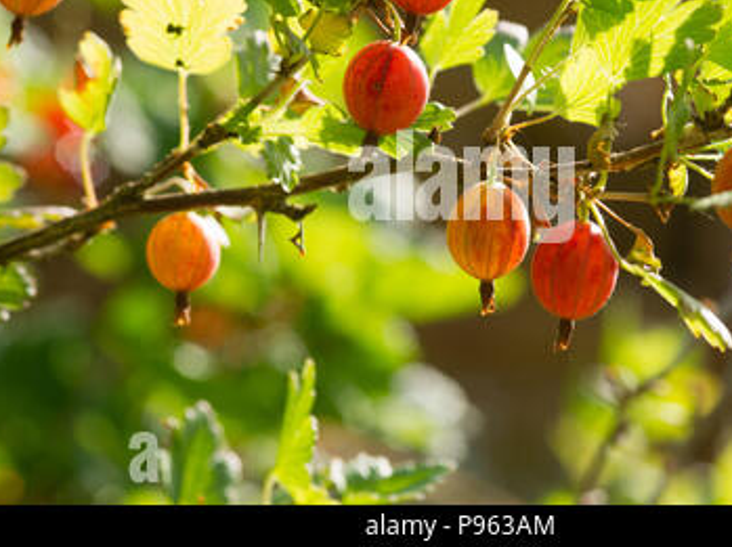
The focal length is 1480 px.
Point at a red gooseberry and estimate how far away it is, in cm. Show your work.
Location: (489, 235)
Opposite edges: (483, 315), (491, 185)
Apparent size = √((491 - 483)² + (315 - 185)²) = 130 px
Real size ≈ 2.3 cm
Depth = focal length × real size / apparent size = 1480 × 2.3 / 130 = 26.2 cm
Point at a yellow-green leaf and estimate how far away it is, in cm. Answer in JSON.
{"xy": [181, 13], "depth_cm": 29.0}
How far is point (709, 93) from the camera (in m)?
0.26
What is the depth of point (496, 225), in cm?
26.2
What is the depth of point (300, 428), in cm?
32.0
